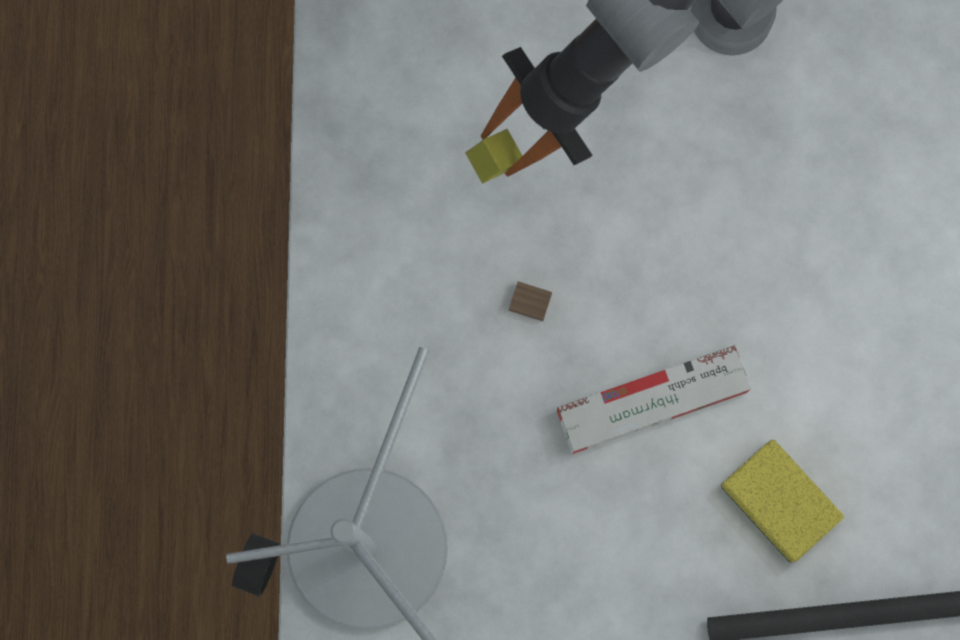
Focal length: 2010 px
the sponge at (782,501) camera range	1.98 m
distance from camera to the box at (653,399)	1.99 m
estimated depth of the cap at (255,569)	1.82 m
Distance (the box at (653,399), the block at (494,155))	0.31 m
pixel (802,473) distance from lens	1.98 m
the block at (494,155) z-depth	1.87 m
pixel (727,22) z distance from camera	2.03 m
